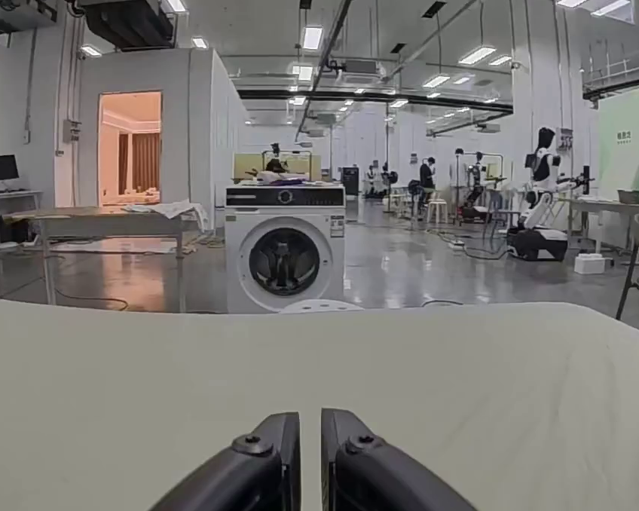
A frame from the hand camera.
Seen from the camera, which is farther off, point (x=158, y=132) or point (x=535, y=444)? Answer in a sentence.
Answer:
Point (x=158, y=132) is more distant.
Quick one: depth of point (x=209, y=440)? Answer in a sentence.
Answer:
That's 1.6 feet.
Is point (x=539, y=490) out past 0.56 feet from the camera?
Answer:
Yes.
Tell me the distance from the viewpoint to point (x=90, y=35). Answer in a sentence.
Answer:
It's 20.7 feet away.
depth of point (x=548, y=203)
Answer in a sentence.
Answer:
The camera is 15.2 feet from point (x=548, y=203).
